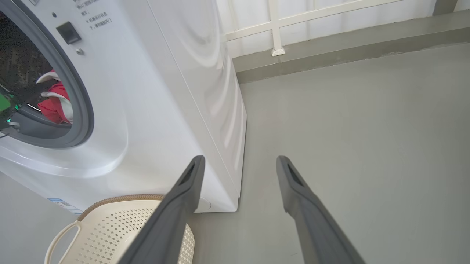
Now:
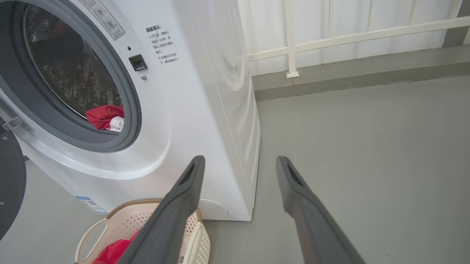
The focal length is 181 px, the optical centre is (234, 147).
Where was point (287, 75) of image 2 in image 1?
[272, 53]
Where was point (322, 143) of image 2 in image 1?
[311, 123]
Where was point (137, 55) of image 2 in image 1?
[66, 22]
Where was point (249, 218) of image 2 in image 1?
[234, 208]
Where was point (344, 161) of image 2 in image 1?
[334, 140]
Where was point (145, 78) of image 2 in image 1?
[82, 53]
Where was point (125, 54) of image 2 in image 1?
[51, 23]
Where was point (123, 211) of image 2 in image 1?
[96, 211]
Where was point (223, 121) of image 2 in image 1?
[189, 101]
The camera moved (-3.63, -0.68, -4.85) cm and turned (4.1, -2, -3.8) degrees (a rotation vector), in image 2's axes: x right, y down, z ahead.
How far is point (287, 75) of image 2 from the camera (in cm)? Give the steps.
In image 1: (272, 53)
Lens distortion: small
Corrected for the turn = (272, 53) rotated by (-4.1, 2, 3.8) degrees = (283, 71)
Disparity in x = 283 − 287 = -4 px, too small to triangulate
Depth ≈ 112.0 cm
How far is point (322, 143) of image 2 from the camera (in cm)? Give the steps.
In image 1: (311, 123)
Lens distortion: small
Corrected for the turn = (311, 123) rotated by (-4.1, 2, 3.8) degrees = (319, 141)
Disparity in x = 319 − 322 = -3 px, too small to triangulate
Depth ≈ 71.0 cm
